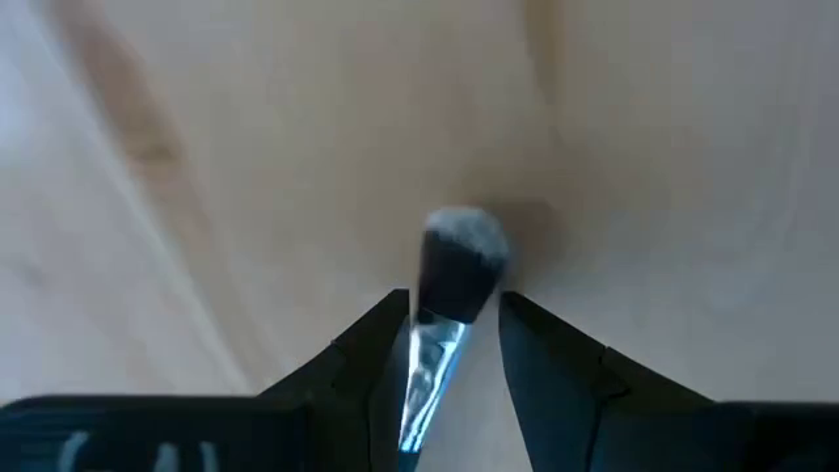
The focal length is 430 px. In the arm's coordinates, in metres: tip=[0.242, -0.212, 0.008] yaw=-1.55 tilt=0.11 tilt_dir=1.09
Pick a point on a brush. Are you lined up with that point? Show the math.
Brush: pixel (451, 262)
Going straight down, the gripper lands at: (462, 307)
Offset right in the image ≈ -0.003 m
Offset up in the image ≈ 0.012 m
Image right, in the arm's axes = (cos(yaw), sin(yaw)) = (cos(-1.55), sin(-1.55)) = (0.021, -1.000)
Image up, in the arm's axes = (-sin(yaw), cos(yaw)) = (1.000, 0.021)
Move = offset right * image right + offset up * image up = -0.003 * (0.021, -1.000) + 0.012 * (1.000, 0.021) = (0.012, 0.003) m
Target = tip + move = (0.242, -0.212) + (0.012, 0.003) = (0.254, -0.209) m
Distance to move = sqrt(0.012^2 + 0.003^2) = 0.012 m
Lined up (within 0.02 m)? 0.012 < 0.02, so yes
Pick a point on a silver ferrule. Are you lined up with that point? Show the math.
Silver ferrule: pixel (435, 354)
Going straight down, the gripper lands at: (462, 307)
Offset right in the image ≈ -0.007 m
Offset up in the image ≈ -0.015 m
Image right, in the arm's axes = (cos(yaw), sin(yaw)) = (cos(-1.55), sin(-1.55)) = (0.021, -1.000)
Image up, in the arm's axes = (-sin(yaw), cos(yaw)) = (1.000, 0.021)
Move = offset right * image right + offset up * image up = -0.007 * (0.021, -1.000) + (-0.015) * (1.000, 0.021) = (-0.015, 0.007) m
Target = tip + move = (0.242, -0.212) + (-0.015, 0.007) = (0.227, -0.205) m
Distance to move = sqrt((-0.015)^2 + 0.007^2) = 0.017 m
Lined up (within 0.02 m)? 0.017 < 0.02, so yes
